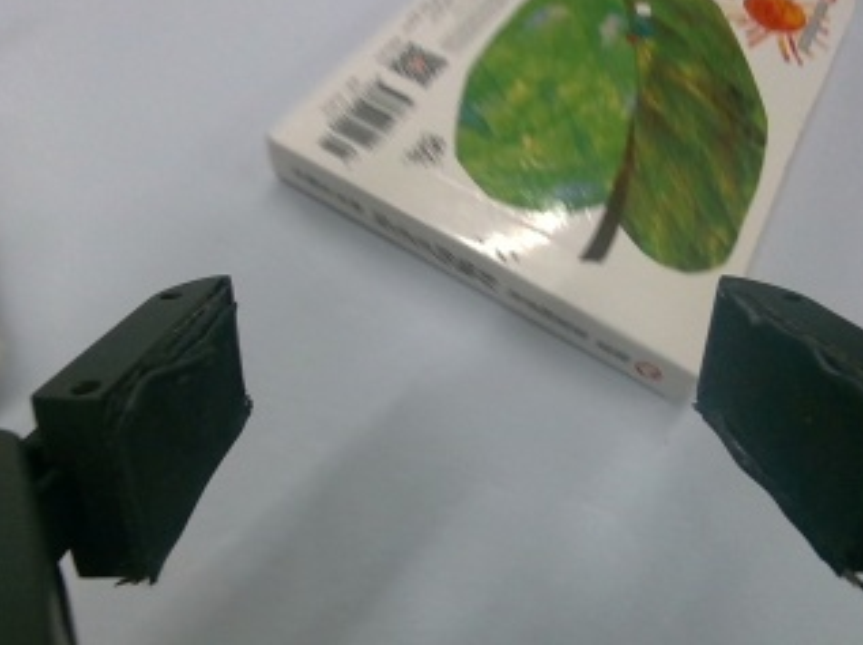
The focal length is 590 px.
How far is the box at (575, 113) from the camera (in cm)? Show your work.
Real size ≈ 12.7 cm
Opposite edges: (386, 29), (771, 201)
Size in pixels = √((771 - 386)² + (201 - 29)²) = 422 px
Depth = focal length · real size / size in pixels = 590 · 12.7 / 422 = 17.8 cm
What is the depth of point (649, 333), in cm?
14.5
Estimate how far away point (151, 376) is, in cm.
7.2
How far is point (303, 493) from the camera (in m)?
0.139
